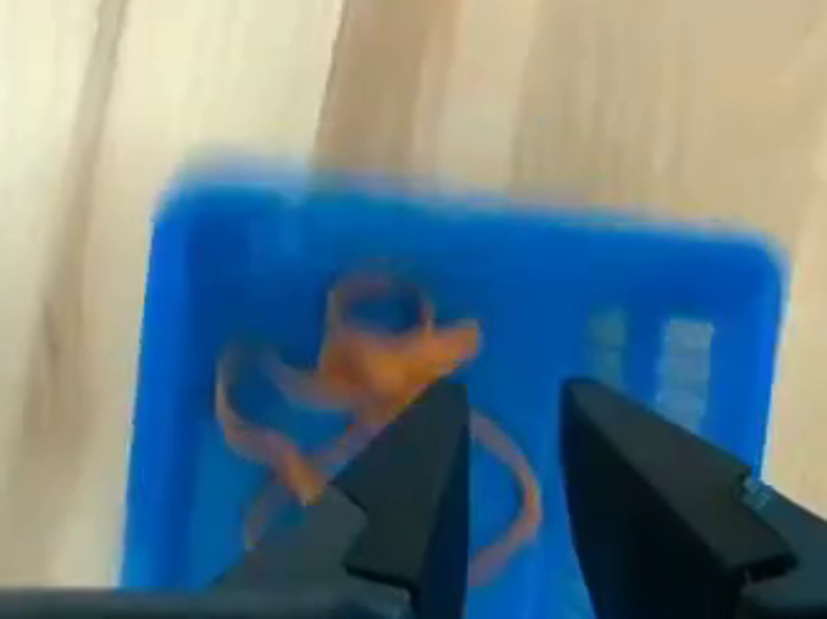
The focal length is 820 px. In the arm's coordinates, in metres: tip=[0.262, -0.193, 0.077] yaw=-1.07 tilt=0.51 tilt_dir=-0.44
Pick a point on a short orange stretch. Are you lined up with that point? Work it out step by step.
Short orange stretch: pixel (373, 372)
Going straight down, the gripper lands at: (340, 352)
Error right in the picture: about 0.007 m
Error up in the picture: about -0.005 m
Picture right, in the arm's axes = (cos(yaw), sin(yaw)) = (cos(-1.07), sin(-1.07)) = (0.480, -0.877)
Picture up, in the arm's axes = (-sin(yaw), cos(yaw)) = (0.877, 0.480)
Move = error right * picture right + error up * picture up = 0.007 * (0.480, -0.877) + (-0.005) * (0.877, 0.480) = (-0.001, -0.009) m
Target = tip + move = (0.262, -0.193) + (-0.001, -0.009) = (0.261, -0.202) m
Length of the move = sqrt((-0.001)^2 + (-0.009)^2) = 0.009 m
Lined up (within 0.02 m)? 0.009 < 0.02, so yes
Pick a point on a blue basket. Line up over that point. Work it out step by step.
Blue basket: pixel (610, 299)
Going straight down, the gripper lands at: (340, 352)
Error right in the picture: about 0.058 m
Error up in the picture: about 0.010 m
Picture right, in the arm's axes = (cos(yaw), sin(yaw)) = (cos(-1.07), sin(-1.07)) = (0.480, -0.877)
Picture up, in the arm's axes = (-sin(yaw), cos(yaw)) = (0.877, 0.480)
Move = error right * picture right + error up * picture up = 0.058 * (0.480, -0.877) + 0.010 * (0.877, 0.480) = (0.037, -0.046) m
Target = tip + move = (0.262, -0.193) + (0.037, -0.046) = (0.299, -0.239) m
Length of the move = sqrt(0.037^2 + (-0.046)^2) = 0.059 m
Lined up to begin with (within 0.02 m)? 0.059 >= 0.02, so no
